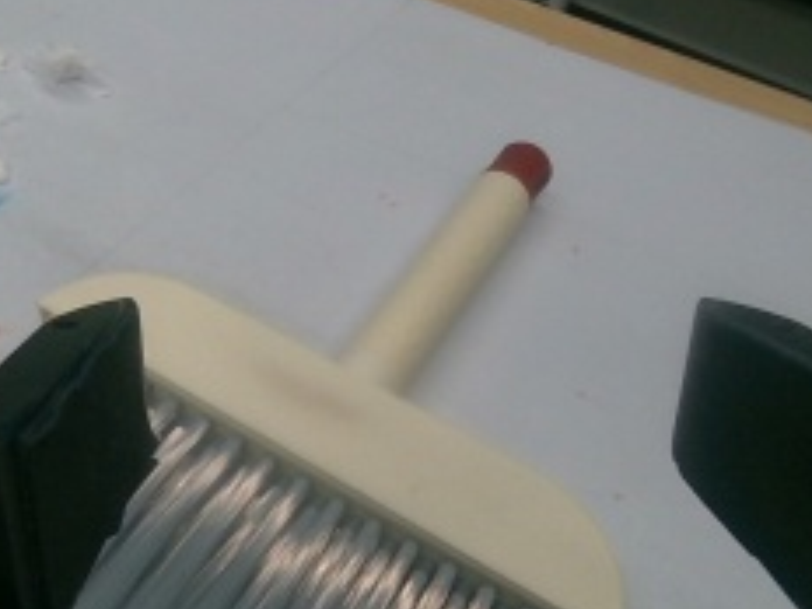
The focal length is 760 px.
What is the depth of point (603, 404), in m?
0.233
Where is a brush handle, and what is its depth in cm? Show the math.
Position in the image: (393, 348)
Edge pixels: (427, 246), (477, 284)
Span in pixels = sqrt((477 - 427)^2 + (284 - 246)^2) = 63 px
Real span: about 2.1 cm
Distance from the camera = focal length * real span / span in pixels = 760 * 2.1 / 63 = 25.3 cm
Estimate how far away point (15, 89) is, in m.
0.300
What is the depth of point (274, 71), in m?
0.340
